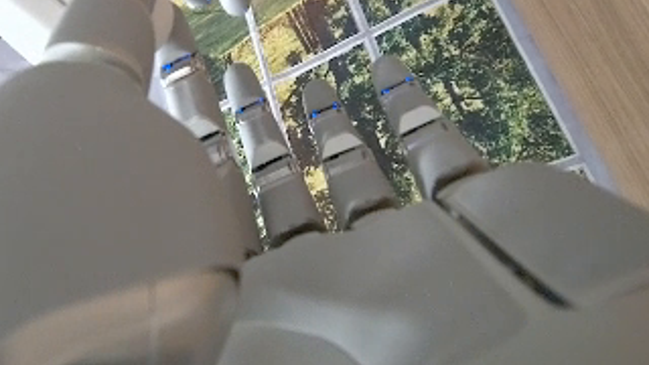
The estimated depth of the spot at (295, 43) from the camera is 55.3 cm.
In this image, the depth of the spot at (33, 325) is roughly 4.1 cm.
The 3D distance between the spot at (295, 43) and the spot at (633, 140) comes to 34.1 cm.
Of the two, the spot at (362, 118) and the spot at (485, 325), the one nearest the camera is the spot at (485, 325).
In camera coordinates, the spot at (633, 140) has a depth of 38.0 cm.
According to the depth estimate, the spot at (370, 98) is 51.5 cm from the camera.
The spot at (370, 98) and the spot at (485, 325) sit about 46.6 cm from each other.
